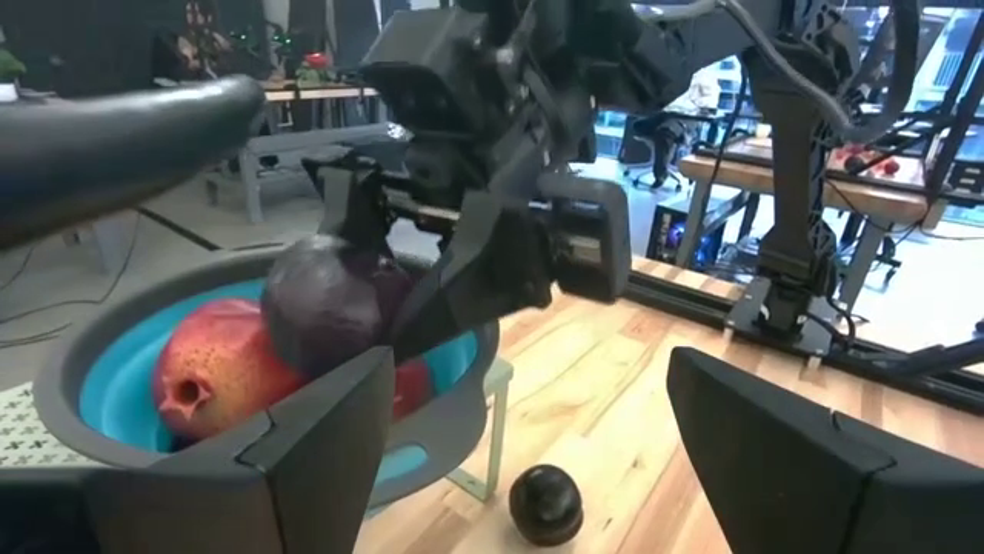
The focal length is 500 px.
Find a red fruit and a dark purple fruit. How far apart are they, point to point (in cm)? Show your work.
Red fruit: at (223, 377), depth ~ 22.3 cm
Dark purple fruit: at (545, 494), depth ~ 37.3 cm
Offset in the image plane ~ 19.8 cm
Depth offset = 37.3 - 22.3 = 15.0 cm
Total distance = sqrt(offset in the image plane**2 + depth offset**2) = sqrt(19.8**2 + 15.0**2) = 24.8 cm
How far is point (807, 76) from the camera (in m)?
0.426
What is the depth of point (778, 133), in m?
0.496
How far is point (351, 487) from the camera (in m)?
0.081
